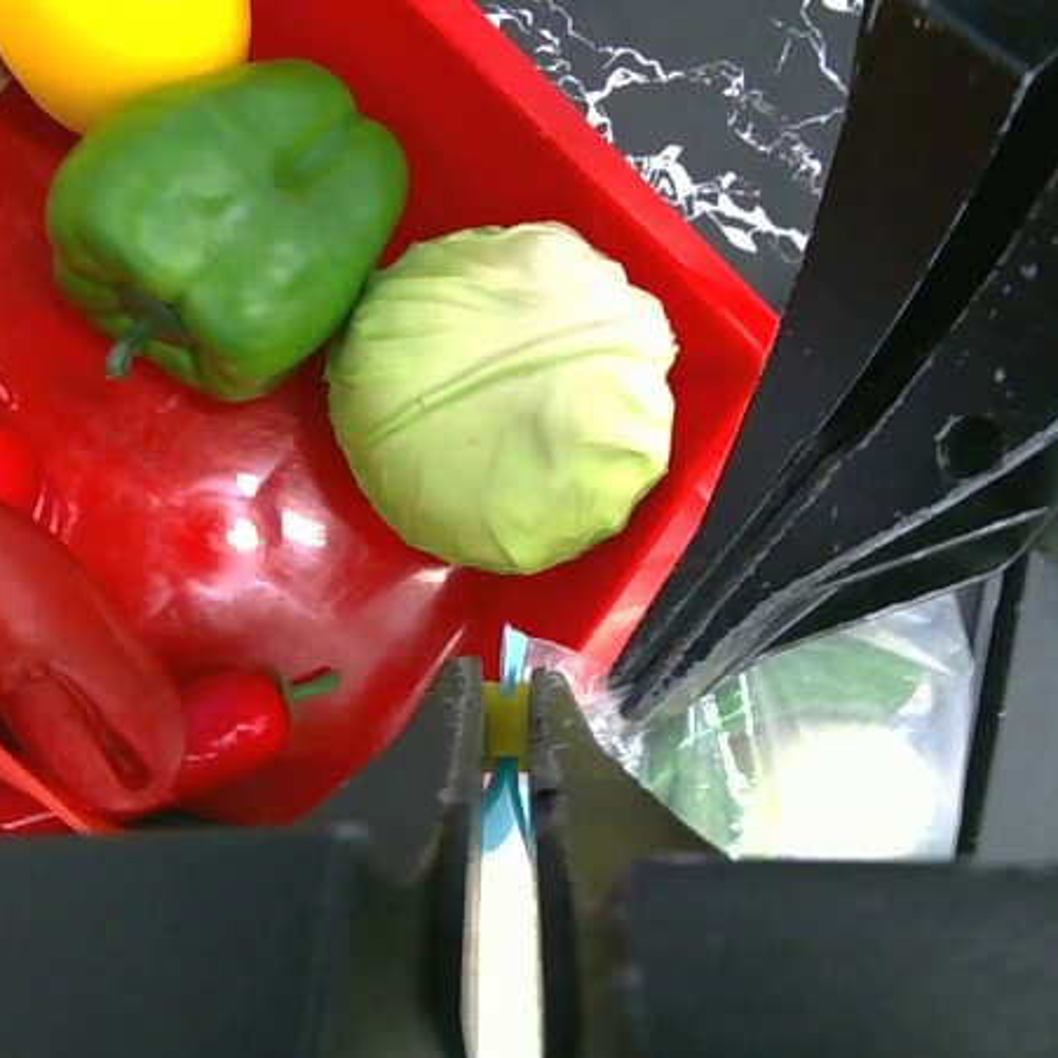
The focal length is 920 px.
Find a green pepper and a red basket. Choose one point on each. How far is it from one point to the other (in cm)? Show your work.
Green pepper: at (224, 216), depth ≈ 21.7 cm
Red basket: at (224, 521), depth ≈ 28.4 cm
Offset in the image plane ≈ 7.3 cm
Depth offset = 28.4 - 21.7 = 6.7 cm
Total distance = sqrt(offset in the image plane^2 + depth offset^2) = sqrt(7.3^2 + 6.7^2) = 9.9 cm
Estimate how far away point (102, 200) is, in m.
0.21
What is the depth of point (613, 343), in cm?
23.6
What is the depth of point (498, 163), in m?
0.26
